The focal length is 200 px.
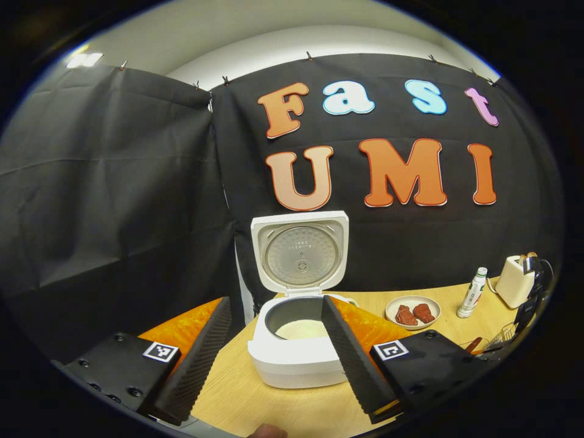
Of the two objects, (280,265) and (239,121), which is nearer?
(280,265)

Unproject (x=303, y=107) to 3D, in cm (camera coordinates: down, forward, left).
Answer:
(-61.5, 80.8, -7.0)

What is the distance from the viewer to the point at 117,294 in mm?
401

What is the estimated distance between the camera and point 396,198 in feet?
2.266

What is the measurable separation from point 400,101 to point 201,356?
1.002 m

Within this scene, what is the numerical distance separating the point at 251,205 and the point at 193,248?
407 millimetres

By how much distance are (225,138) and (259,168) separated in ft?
1.039

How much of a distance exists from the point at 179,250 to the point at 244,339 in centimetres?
48.7

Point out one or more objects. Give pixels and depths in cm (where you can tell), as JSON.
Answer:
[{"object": "pot", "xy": [303, 330], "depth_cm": 46.3}, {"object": "white rice cooker", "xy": [297, 365]}]

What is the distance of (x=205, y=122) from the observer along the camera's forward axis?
38.28 inches

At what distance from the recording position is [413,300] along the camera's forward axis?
0.546m

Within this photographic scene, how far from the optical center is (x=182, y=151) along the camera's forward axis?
2.563ft

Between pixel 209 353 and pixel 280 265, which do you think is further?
pixel 280 265

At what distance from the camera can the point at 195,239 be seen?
2.641 ft

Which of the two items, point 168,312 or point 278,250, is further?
point 168,312

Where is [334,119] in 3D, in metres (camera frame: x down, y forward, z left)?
(-0.502, 0.752, -0.200)

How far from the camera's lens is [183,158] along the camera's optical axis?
2.556ft

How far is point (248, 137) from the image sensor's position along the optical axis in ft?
3.270
